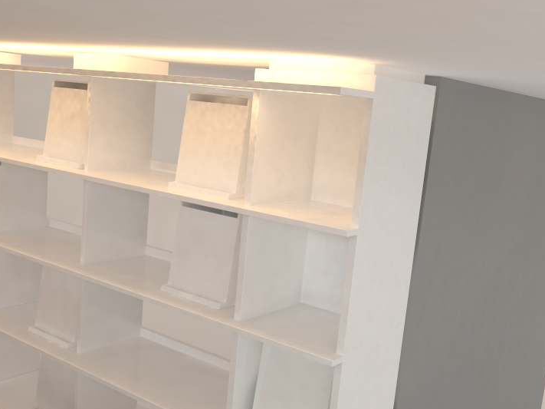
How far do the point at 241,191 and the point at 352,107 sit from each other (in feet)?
1.34

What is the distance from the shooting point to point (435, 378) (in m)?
2.26

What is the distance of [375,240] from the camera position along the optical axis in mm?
1744

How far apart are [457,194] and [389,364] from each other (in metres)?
0.58

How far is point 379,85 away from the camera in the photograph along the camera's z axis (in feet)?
5.35

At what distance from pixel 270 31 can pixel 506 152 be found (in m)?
1.56

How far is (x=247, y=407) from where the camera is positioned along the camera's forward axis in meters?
2.01

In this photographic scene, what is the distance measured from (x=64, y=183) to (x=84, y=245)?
3.79m

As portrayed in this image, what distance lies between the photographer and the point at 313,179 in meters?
2.09

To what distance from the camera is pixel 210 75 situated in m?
3.55

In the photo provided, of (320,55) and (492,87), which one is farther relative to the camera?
(492,87)

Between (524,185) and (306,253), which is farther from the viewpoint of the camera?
(524,185)

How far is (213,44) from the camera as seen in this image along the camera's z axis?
1518 mm

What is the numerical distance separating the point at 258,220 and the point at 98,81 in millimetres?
813

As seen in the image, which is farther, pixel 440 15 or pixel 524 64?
pixel 524 64

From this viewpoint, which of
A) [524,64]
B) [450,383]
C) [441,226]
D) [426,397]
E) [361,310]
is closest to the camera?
[524,64]

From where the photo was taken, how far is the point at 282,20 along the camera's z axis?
0.97m

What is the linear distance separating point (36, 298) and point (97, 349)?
631 mm

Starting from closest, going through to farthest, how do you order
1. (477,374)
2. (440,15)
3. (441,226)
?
(440,15)
(441,226)
(477,374)

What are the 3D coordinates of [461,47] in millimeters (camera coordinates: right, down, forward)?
(306, -253, 1116)

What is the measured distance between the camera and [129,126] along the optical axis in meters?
2.44

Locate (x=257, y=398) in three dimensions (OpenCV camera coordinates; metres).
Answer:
(-0.04, 0.57, 1.97)

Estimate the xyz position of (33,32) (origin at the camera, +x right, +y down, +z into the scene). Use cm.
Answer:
(-58, -41, 165)
